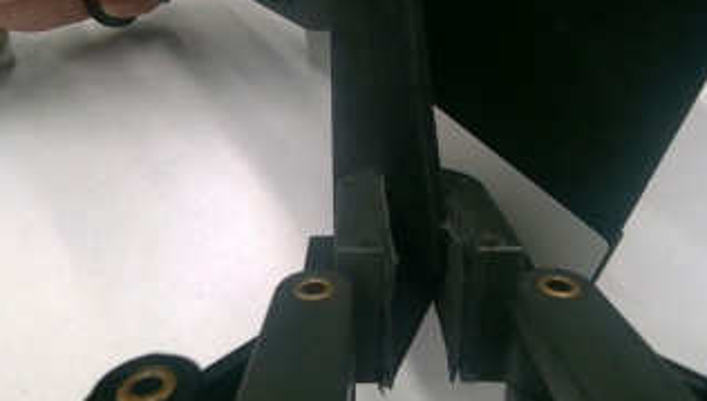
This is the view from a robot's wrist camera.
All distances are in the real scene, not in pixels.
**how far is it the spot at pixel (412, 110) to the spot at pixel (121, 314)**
130 mm

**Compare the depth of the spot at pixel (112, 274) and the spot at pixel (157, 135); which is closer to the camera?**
The spot at pixel (112, 274)

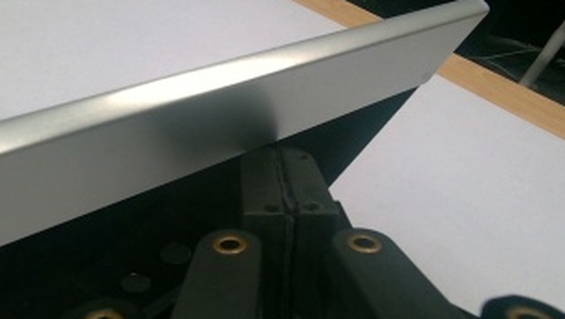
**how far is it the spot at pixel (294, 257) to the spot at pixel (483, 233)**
219 mm

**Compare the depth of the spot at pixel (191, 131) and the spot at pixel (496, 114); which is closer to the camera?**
The spot at pixel (191, 131)

